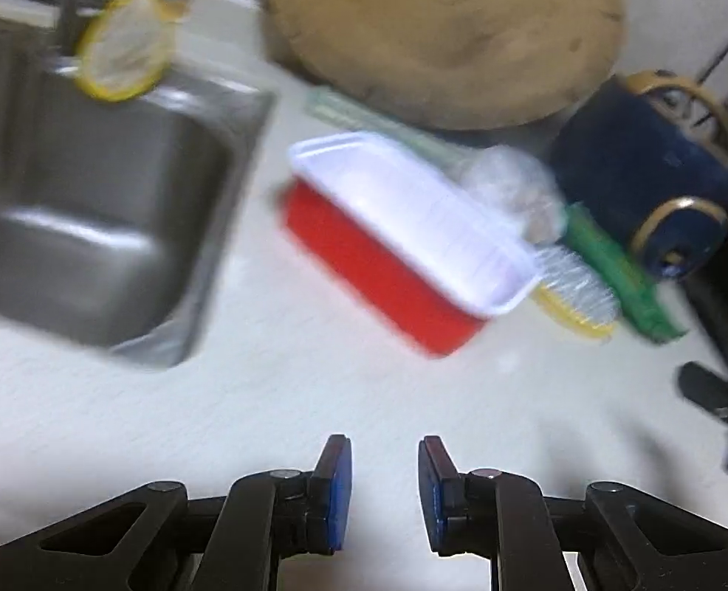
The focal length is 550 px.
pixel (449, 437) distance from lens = 29.8 centimeters
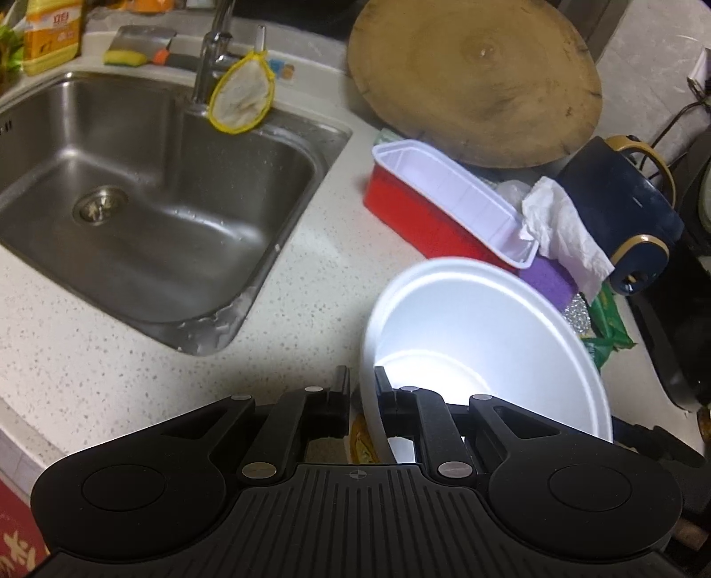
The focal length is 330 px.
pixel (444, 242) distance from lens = 27.2 centimeters
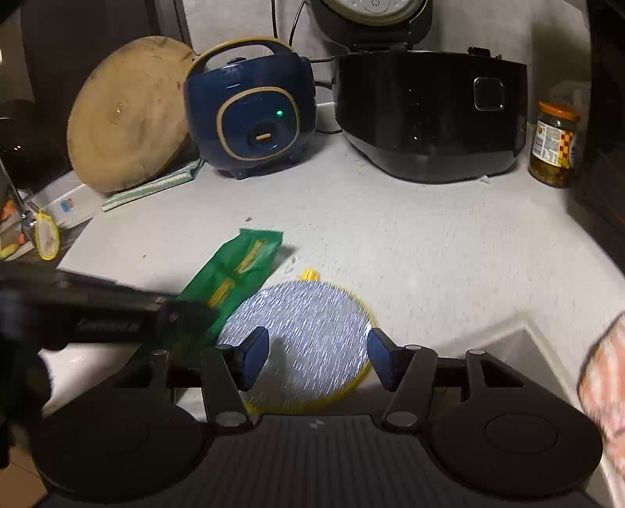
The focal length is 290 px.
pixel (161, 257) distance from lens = 31.0 centimeters
